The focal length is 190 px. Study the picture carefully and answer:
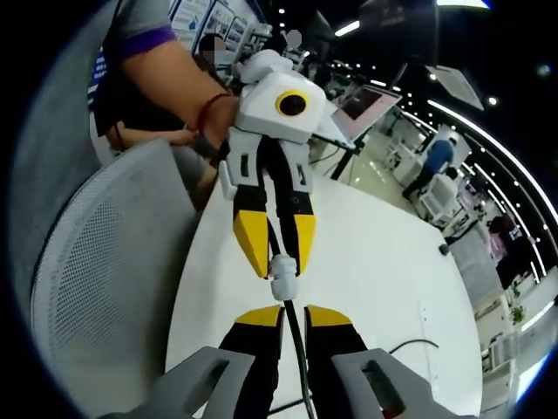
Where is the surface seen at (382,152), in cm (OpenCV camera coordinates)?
(246.6, -174.3, 417.4)

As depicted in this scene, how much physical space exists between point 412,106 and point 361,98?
5.720 m

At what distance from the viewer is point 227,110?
0.576 feet

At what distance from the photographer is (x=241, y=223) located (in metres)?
0.132

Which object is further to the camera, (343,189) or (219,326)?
(343,189)

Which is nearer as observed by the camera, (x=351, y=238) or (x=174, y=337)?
(x=174, y=337)

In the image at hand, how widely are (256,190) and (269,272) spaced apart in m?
0.063

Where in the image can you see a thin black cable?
(299, 349)

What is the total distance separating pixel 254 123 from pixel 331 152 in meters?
2.144

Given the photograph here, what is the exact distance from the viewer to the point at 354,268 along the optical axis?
0.401 metres

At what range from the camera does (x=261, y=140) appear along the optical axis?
6.44 inches

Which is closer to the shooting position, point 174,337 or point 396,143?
point 174,337

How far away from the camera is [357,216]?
0.551 metres

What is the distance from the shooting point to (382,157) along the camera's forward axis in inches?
158.73

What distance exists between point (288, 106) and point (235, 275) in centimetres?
25.7

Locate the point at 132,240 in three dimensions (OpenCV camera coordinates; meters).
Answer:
(-0.208, 0.029, 0.181)

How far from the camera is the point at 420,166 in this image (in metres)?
3.050

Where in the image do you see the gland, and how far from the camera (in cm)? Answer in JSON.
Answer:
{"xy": [284, 272], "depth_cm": 12.4}

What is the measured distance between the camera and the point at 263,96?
0.128m
